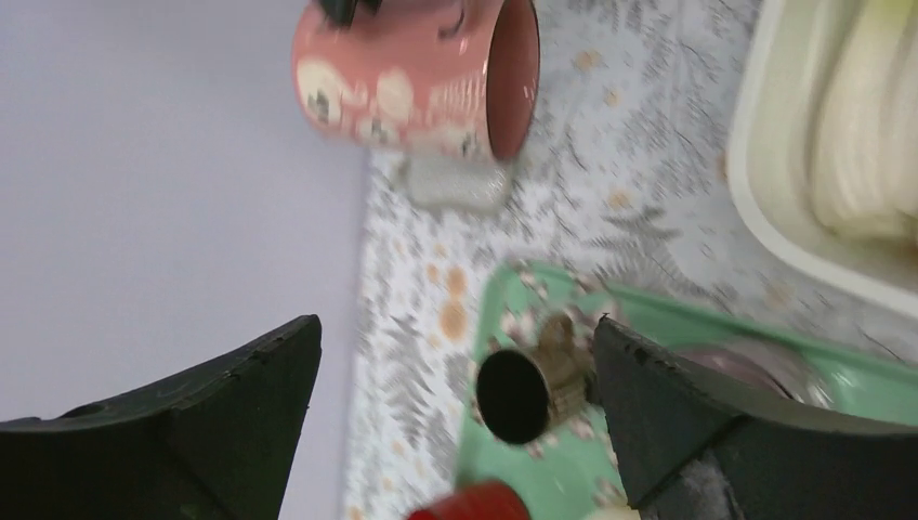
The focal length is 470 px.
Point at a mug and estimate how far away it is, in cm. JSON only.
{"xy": [416, 78], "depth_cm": 21.9}
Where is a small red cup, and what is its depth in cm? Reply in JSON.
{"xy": [486, 501], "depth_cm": 40.5}
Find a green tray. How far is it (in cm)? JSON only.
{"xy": [559, 471], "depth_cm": 38.9}
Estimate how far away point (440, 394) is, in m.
0.504
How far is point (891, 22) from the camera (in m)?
0.215
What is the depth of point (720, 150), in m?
0.301
